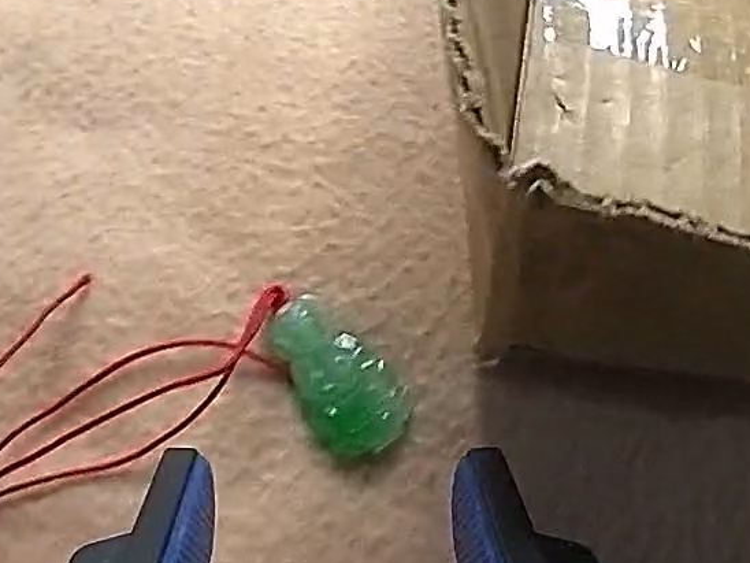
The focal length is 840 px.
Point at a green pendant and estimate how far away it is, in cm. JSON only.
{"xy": [353, 404], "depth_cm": 14.0}
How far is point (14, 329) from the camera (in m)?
0.153
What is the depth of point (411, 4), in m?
0.177
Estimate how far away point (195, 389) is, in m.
0.146
